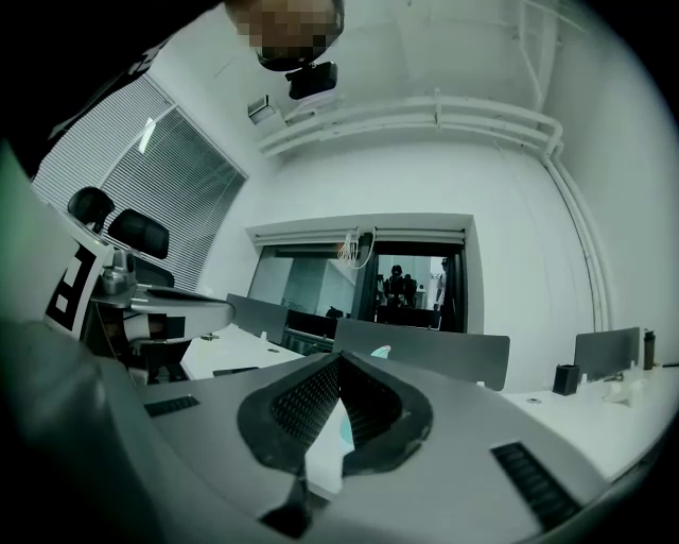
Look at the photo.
Which is further off, the spot at [265, 304] or the spot at [258, 271]?
Answer: The spot at [258, 271].
What's the camera's distance to the spot at [411, 171]? Roughly is fine.
Answer: About 1.16 m.
what depth is the spot at [229, 309] at
Roughly is fine.
Answer: About 0.14 m.
What's the distance to the spot at [362, 251] from the camera position? Roughly is fine.
Answer: About 1.30 m.
how far away is the spot at [471, 154] from the camera in this shot
Roughly is fine.
Answer: About 1.03 m.
Can you tell how far the spot at [422, 291] is from the camera? Roughly is fine.
Answer: About 1.27 m.
